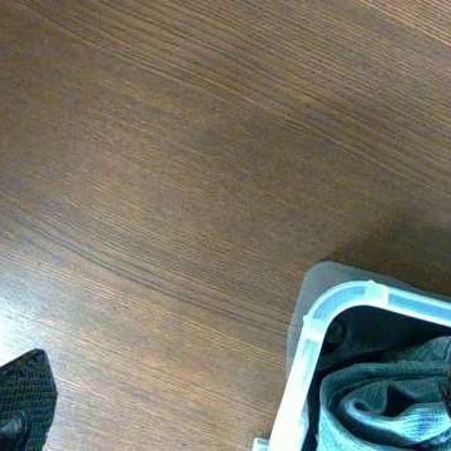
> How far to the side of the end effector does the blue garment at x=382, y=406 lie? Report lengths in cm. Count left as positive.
-6.8
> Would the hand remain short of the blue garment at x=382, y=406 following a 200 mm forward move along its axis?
nope
